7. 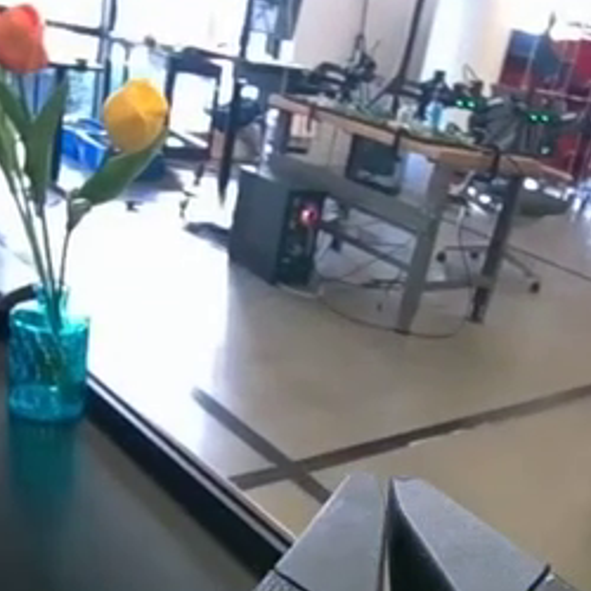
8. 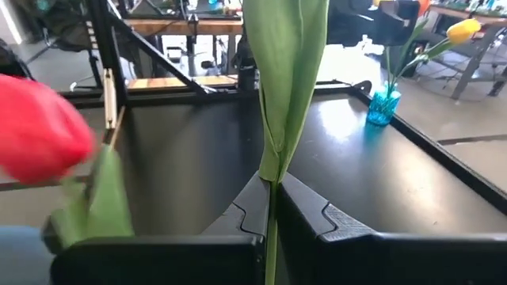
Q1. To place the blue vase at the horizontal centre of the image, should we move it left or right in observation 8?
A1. Left.

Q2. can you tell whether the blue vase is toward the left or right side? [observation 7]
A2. Left.

